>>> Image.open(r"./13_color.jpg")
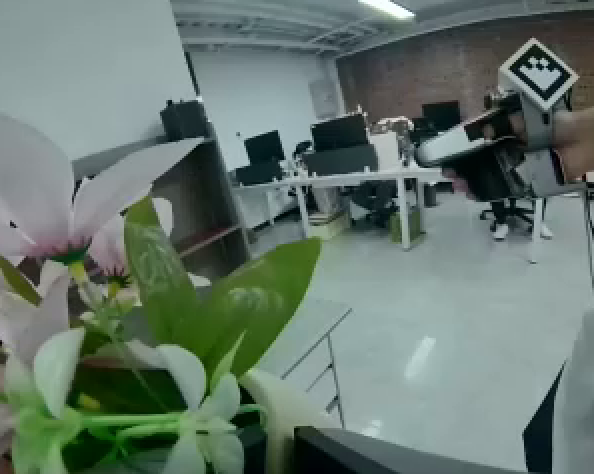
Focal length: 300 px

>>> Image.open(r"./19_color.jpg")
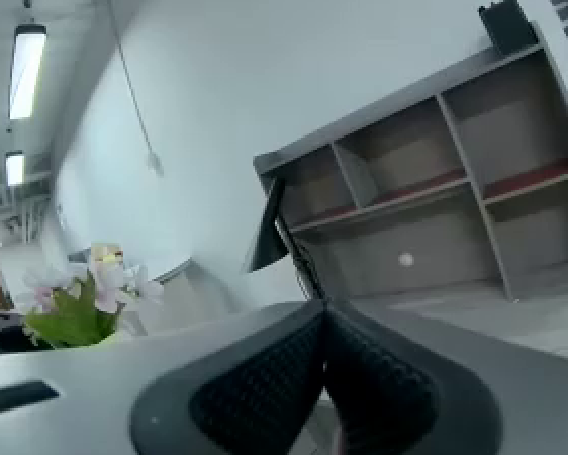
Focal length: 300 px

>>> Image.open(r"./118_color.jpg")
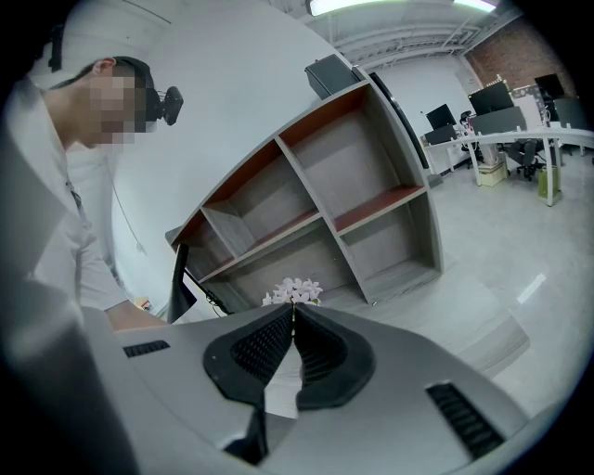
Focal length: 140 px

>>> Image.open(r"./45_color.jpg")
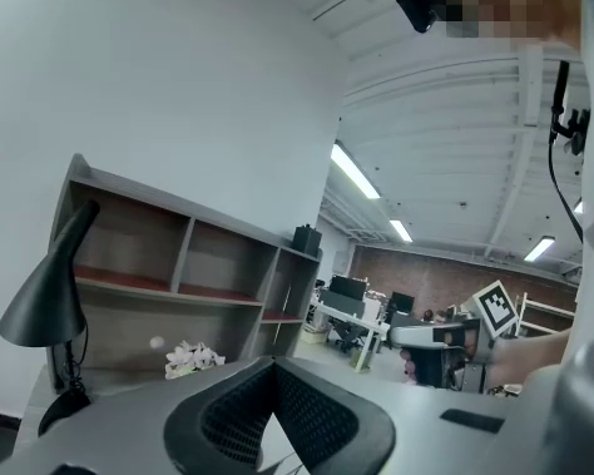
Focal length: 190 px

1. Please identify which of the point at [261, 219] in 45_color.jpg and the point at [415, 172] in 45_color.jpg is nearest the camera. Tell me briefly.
the point at [261, 219] in 45_color.jpg
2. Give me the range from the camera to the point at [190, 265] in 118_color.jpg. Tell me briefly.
About 541 mm from the camera.
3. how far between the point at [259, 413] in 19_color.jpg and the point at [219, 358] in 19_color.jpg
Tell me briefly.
Best guess: 22 mm.
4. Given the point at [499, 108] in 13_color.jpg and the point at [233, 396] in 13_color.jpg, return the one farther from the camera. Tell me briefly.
The more distant is the point at [499, 108] in 13_color.jpg.
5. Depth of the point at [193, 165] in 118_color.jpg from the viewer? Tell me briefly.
About 503 mm from the camera.
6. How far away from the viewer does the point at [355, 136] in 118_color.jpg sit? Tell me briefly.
Close to 357 mm.
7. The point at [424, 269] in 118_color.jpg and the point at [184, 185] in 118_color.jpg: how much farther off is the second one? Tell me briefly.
About 183 mm.
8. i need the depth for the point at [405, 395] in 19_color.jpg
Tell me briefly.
About 75 mm from the camera.
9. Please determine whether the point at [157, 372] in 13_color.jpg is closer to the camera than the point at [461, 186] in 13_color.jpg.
yes
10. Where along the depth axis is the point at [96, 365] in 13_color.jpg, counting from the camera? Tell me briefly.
The camera is 84 mm from the point at [96, 365] in 13_color.jpg.
